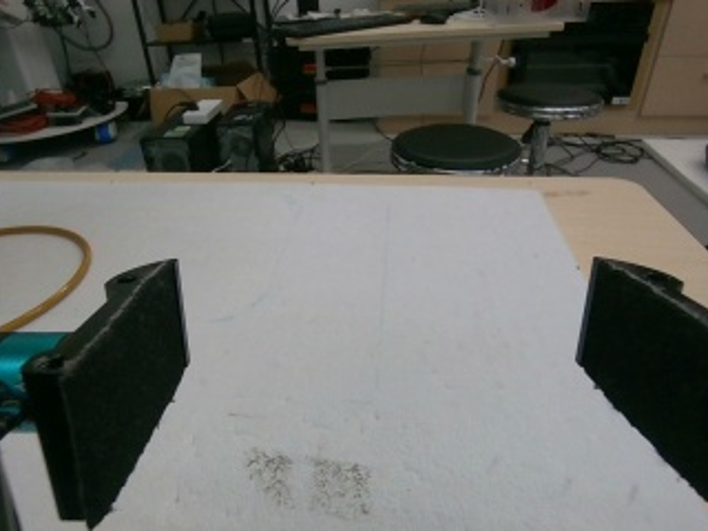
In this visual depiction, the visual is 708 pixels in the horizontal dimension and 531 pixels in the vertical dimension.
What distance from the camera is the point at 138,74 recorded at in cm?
300.2

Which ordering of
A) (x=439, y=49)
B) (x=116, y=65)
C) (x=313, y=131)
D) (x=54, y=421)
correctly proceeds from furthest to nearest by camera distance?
(x=116, y=65) > (x=313, y=131) > (x=439, y=49) > (x=54, y=421)

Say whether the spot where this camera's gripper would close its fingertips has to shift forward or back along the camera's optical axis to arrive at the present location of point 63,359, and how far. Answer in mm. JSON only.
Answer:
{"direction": "back", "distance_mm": 50}

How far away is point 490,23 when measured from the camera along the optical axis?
1.424 meters

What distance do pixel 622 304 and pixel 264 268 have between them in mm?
254

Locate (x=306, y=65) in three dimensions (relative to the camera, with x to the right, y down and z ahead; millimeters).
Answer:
(-268, -1119, 2670)

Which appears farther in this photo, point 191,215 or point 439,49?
point 439,49

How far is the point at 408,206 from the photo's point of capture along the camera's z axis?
39.6 centimetres

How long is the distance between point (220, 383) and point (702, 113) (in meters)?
2.902

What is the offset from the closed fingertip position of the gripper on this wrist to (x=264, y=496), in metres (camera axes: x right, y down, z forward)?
(-0.038, 0.083, 0.071)

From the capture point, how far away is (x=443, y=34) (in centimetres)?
135.8

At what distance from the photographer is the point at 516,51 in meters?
2.344

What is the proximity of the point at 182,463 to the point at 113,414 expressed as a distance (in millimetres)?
143

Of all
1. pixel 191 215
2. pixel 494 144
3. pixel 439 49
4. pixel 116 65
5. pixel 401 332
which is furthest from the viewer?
pixel 116 65

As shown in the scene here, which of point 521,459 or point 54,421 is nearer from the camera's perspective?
point 54,421

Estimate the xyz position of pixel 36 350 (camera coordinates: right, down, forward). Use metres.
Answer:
(-0.047, 0.013, 0.069)

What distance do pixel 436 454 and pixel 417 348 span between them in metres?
0.065

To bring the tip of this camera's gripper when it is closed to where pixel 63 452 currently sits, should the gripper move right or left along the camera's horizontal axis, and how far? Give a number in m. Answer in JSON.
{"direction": "left", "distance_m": 0.042}

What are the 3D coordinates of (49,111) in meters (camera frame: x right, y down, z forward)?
(-1.619, -0.818, 2.468)

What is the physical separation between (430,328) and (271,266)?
0.118 m

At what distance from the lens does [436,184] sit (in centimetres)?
47.2

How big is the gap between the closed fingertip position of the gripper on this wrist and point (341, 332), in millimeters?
156

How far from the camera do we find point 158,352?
0.288ft

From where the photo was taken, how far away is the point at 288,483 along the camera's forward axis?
188mm

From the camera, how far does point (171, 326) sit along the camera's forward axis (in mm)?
95

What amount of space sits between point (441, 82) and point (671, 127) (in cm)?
136.9

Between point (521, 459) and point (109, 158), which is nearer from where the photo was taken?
point (521, 459)
